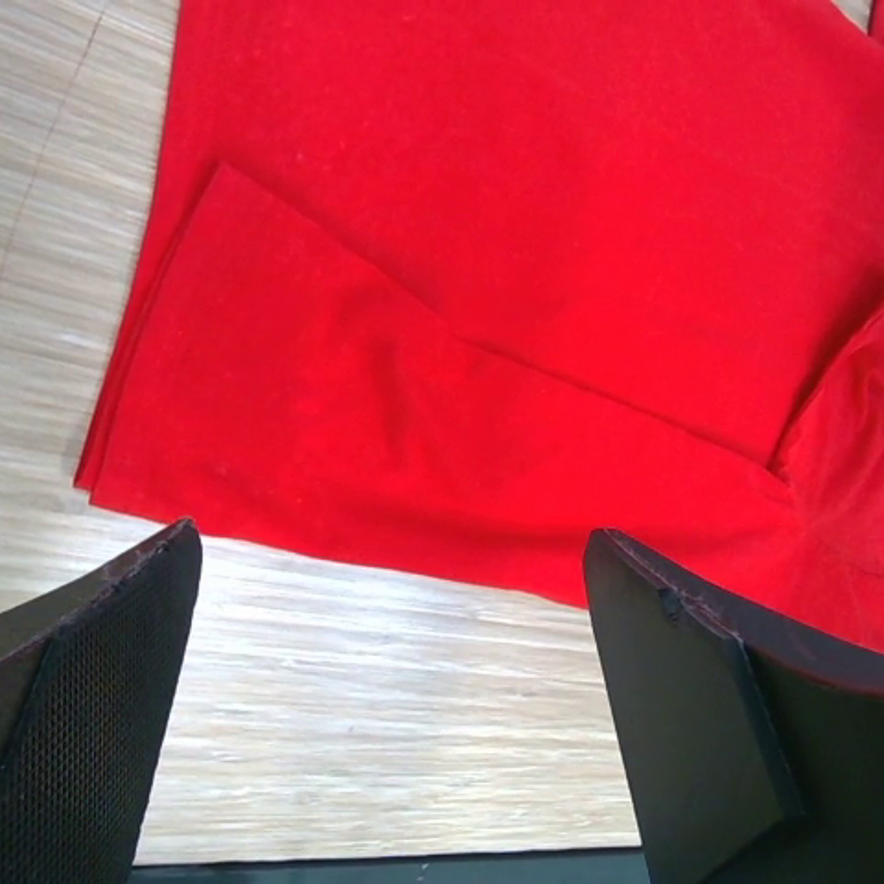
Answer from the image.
What side-to-side motion aligns the claw with the red cloth near x=505, y=280? Use a full sentence.
Relative to the jaws, the side-to-side position of the red cloth near x=505, y=280 is 4.8 centimetres right.

How far forward must the end effector still travel before its fingertips draw level with the red cloth near x=505, y=280? Use a full sentence.
Ignoring sideways offset, the red cloth near x=505, y=280 is ahead of the fingertips along the gripper's pointing direction by 19.7 centimetres.

